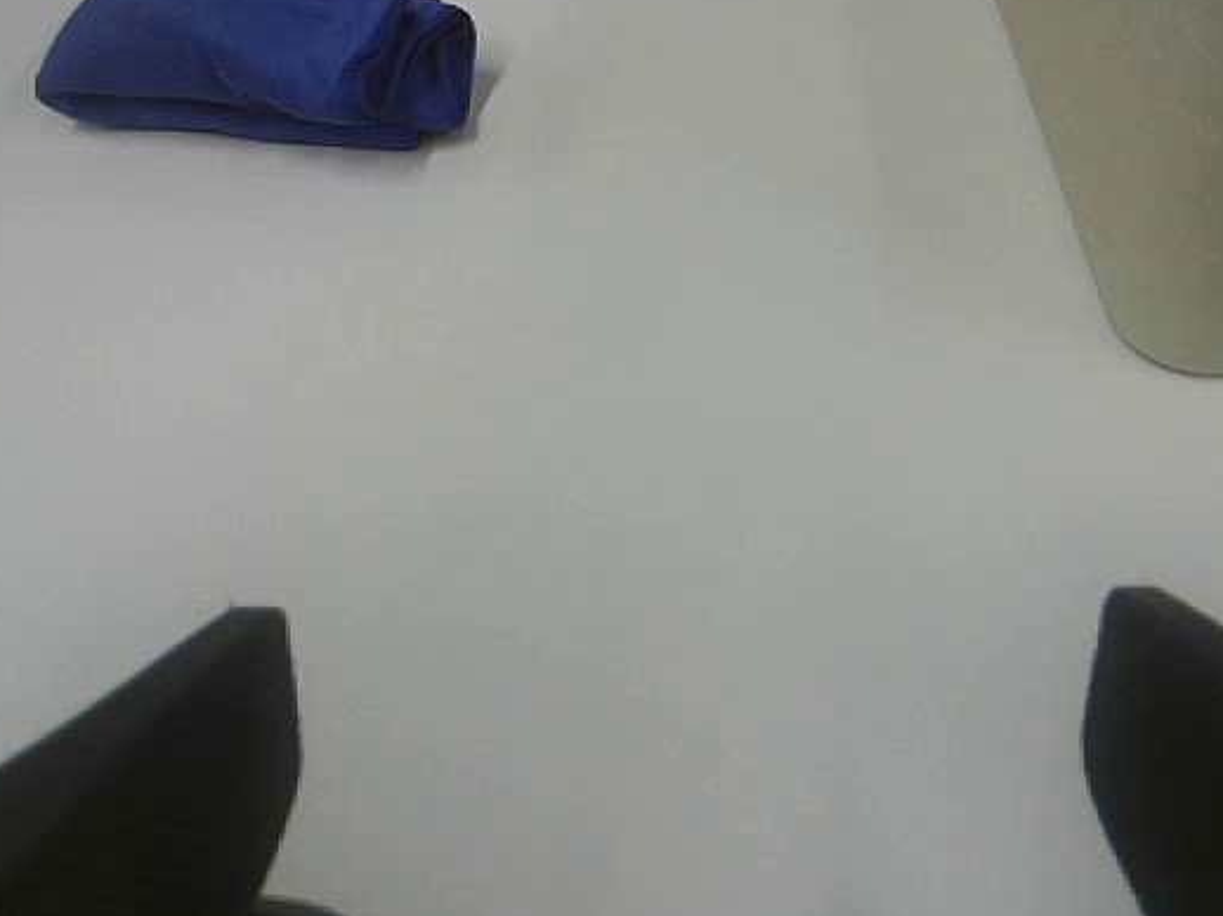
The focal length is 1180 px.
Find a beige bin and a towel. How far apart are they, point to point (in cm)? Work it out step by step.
Beige bin: at (1214, 114), depth ≈ 34.8 cm
Towel: at (260, 43), depth ≈ 49.9 cm
Gap across the image ≈ 33.8 cm
Depth gap = 49.9 - 34.8 = 15.1 cm
Total distance = √(gap across the image² + depth gap²) = √(33.8² + 15.1²) = 37.0 cm
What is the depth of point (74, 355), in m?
0.451
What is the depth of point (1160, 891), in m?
0.106
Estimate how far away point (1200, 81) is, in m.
0.347
